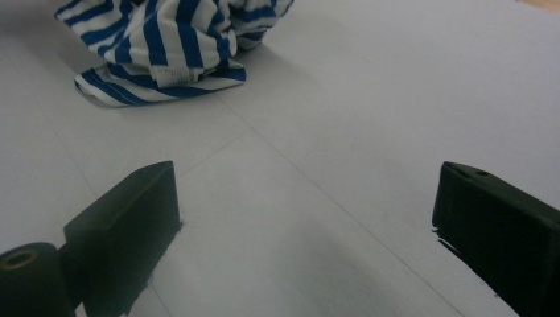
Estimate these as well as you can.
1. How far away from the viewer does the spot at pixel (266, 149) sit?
0.175 m
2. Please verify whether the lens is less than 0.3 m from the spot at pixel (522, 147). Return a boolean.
True
